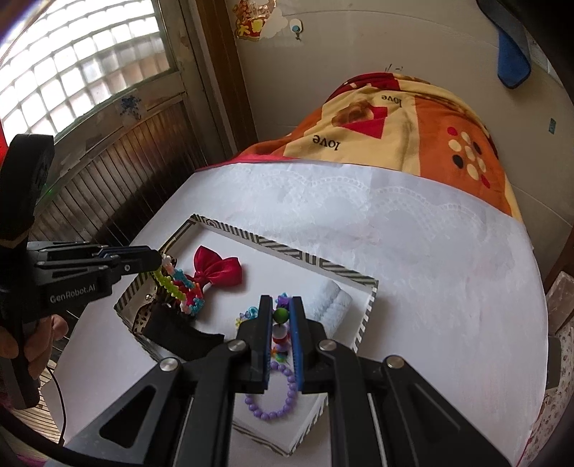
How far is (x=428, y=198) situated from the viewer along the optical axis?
282 mm

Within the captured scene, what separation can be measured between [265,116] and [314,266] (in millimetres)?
633

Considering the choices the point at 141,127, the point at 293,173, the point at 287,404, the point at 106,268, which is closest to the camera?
the point at 106,268

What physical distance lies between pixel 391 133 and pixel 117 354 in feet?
2.036

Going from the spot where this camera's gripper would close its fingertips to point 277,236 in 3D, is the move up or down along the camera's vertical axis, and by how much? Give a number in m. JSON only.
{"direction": "up", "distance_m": 0.051}

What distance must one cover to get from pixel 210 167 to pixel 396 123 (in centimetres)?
42.8

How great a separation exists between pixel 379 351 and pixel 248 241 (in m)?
0.247

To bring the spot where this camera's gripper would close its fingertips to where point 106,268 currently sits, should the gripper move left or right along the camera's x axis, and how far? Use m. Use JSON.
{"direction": "left", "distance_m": 0.108}

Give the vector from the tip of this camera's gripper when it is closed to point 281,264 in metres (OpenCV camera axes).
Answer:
(0.005, -0.009, 0.192)

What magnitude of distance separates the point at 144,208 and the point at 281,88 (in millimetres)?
551

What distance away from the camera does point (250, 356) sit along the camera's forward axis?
0.235 feet

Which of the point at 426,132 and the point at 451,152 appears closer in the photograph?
the point at 451,152

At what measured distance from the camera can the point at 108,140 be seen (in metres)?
0.350

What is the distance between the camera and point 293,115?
2.081 ft

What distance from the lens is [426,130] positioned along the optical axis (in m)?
0.339

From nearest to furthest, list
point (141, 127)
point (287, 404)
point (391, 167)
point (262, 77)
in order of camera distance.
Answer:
point (287, 404), point (391, 167), point (141, 127), point (262, 77)

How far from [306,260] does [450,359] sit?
245mm

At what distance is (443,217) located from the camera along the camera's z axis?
0.269m

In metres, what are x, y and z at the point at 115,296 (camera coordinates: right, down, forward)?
(-0.308, 0.096, 0.329)

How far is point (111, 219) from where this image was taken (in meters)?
0.435

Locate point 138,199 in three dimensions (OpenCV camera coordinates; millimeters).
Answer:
(-368, -124, 494)

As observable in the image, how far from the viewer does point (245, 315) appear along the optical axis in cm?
27.3

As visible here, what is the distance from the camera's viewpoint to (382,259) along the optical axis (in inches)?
11.45

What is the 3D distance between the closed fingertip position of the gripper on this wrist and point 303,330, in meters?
0.045

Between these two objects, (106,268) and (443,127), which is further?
(443,127)

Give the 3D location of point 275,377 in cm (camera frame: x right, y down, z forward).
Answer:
(-0.2, 15.2, 22.2)

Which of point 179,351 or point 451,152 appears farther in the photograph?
point 451,152
